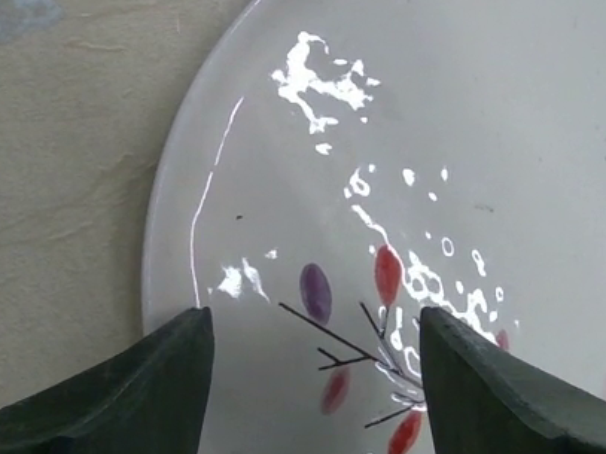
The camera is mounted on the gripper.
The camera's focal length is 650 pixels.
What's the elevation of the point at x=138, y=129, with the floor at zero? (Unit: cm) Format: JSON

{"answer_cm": 0.0}

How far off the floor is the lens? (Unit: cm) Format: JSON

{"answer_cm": 16.8}

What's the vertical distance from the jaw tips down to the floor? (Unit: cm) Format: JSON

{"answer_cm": 2.3}

